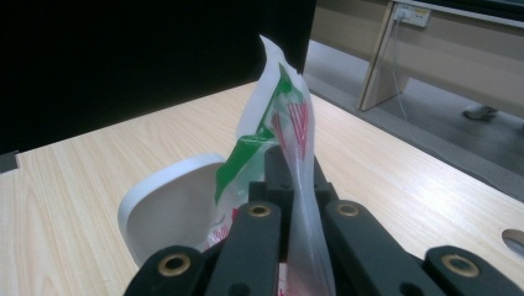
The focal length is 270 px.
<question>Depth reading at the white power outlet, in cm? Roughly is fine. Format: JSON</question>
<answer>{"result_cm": 140}</answer>
